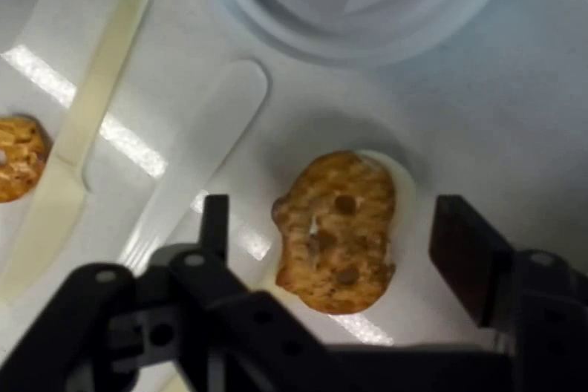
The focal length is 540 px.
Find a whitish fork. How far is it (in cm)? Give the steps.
Location: (194, 165)
Edge pixels: (170, 151), (211, 177)
Apparent size = sqrt((211 - 170)^2 + (177 - 151)^2) = 49 px
Physical size ≈ 1.7 cm
Distance = focal length * physical size / apparent size = 540 * 1.7 / 49 = 18.7 cm
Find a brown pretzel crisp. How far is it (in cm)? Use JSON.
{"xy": [344, 234], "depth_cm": 18.1}
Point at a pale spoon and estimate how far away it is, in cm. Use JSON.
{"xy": [404, 186], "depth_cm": 17.8}
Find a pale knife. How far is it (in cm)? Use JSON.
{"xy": [86, 120], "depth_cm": 18.7}
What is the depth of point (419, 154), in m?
0.183
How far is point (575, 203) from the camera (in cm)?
18.5
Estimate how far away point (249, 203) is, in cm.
19.2
